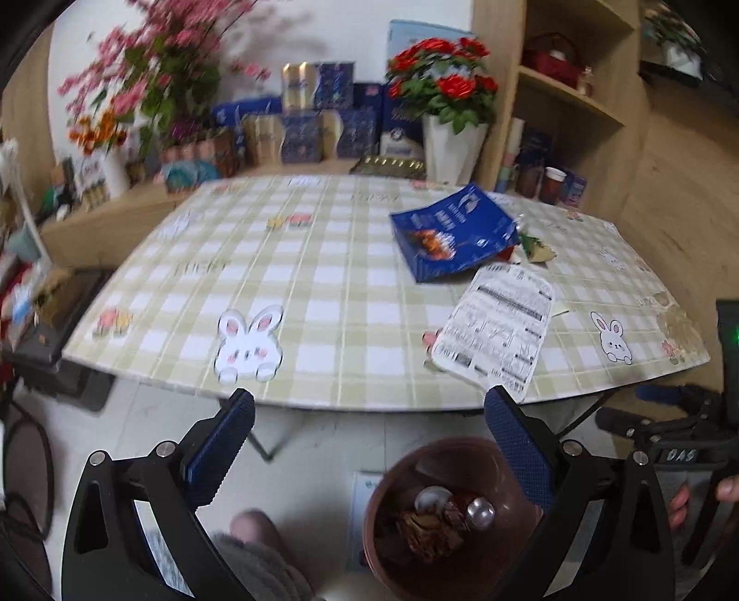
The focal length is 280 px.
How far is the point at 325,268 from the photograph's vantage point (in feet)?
1.19

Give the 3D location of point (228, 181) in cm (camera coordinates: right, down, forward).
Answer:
(-34.7, -31.3, 60.2)

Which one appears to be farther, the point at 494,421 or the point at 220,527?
the point at 220,527

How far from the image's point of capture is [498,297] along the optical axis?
11.84 inches

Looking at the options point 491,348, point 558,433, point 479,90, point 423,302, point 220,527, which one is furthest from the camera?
point 558,433

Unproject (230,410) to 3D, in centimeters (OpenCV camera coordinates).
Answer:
(-4.8, 3.6, 8.6)

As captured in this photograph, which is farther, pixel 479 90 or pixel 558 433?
pixel 558 433

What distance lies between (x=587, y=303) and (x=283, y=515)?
2.471ft

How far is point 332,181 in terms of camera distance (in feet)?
1.93

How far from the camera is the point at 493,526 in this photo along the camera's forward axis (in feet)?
1.14

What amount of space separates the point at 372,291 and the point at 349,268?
0.05 m

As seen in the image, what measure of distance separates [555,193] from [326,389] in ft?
2.85

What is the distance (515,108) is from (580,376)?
0.98 metres

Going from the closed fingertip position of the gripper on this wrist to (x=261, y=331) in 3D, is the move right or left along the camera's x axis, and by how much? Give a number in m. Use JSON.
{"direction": "left", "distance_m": 0.110}

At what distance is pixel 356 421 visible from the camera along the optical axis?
2.339 ft

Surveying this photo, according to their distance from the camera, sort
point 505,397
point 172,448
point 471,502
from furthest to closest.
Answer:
point 471,502 > point 505,397 > point 172,448

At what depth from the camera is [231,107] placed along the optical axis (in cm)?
71.2

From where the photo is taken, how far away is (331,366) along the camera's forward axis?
0.26m

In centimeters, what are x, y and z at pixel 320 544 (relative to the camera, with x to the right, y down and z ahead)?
(-10.6, 53.9, 47.2)

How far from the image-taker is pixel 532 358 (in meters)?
0.26

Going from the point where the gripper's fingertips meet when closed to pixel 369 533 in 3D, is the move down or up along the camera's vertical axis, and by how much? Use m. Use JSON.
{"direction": "down", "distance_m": 0.234}

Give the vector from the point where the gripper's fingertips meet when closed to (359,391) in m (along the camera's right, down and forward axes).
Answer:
(-0.007, 0.039, 0.112)

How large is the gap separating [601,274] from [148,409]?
1228mm

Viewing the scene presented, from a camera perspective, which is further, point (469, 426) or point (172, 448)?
point (469, 426)

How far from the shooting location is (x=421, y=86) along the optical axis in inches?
19.15

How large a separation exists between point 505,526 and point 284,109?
3.734 ft

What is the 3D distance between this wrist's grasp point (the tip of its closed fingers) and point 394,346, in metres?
0.15
